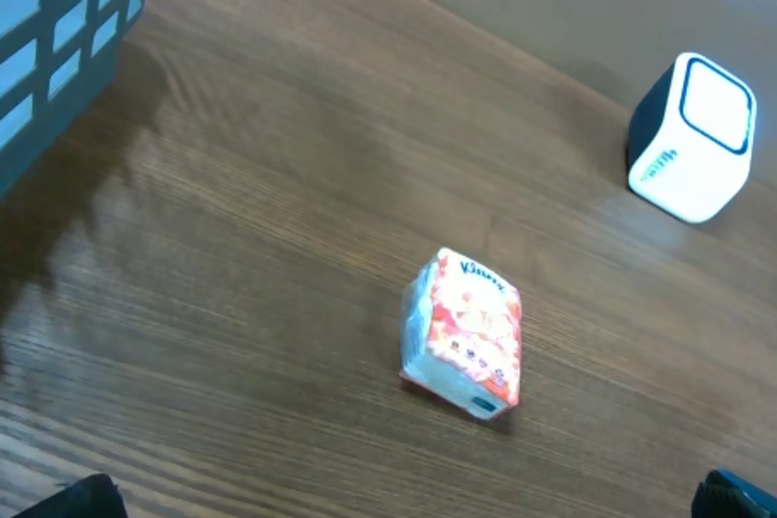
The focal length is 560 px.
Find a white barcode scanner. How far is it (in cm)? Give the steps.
Pixel: (692, 121)
Edges: (639, 106), (747, 171)
Span in the image = sqrt((747 - 639)**2 + (171 - 106)**2) = 126 px
Real span ~ 11.0 cm
Depth = focal length * real span / span in the image = 560 * 11.0 / 126 = 48.9 cm
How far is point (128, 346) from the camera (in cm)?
21.9
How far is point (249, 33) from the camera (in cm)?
37.8
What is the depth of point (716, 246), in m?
0.488
